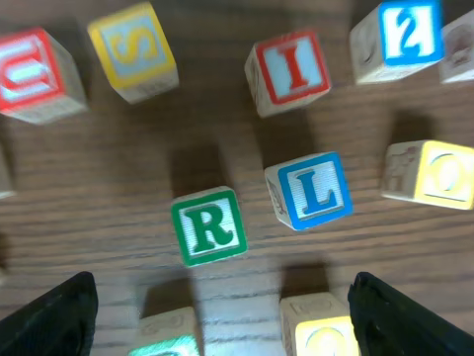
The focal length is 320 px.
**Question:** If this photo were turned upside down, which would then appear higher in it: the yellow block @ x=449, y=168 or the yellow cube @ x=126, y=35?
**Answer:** the yellow block

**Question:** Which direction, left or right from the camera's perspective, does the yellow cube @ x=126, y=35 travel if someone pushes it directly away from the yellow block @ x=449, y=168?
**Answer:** left

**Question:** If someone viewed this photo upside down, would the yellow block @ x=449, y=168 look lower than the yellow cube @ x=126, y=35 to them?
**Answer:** no

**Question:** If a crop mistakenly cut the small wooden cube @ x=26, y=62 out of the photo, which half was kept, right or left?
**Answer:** right

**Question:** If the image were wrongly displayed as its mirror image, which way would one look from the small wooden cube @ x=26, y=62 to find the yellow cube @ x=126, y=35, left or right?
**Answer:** left

